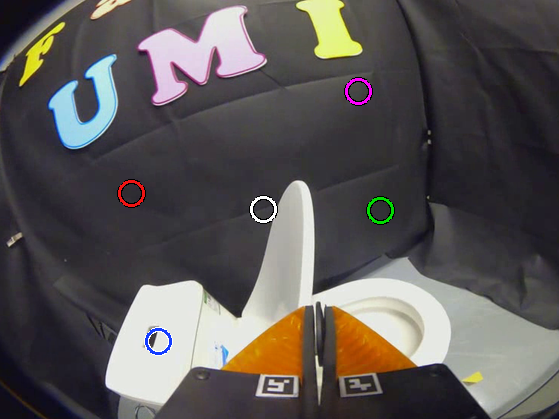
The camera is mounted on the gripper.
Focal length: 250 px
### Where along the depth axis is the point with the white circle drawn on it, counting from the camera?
Approximately 858 mm.

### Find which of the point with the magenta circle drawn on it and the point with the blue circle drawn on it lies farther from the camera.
The point with the magenta circle drawn on it.

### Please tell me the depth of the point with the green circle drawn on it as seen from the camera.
Approximately 945 mm.

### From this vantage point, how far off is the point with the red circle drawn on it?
Approximately 749 mm.

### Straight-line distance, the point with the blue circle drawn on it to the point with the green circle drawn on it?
Approximately 926 mm.

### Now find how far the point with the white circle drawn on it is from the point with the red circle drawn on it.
Approximately 492 mm.

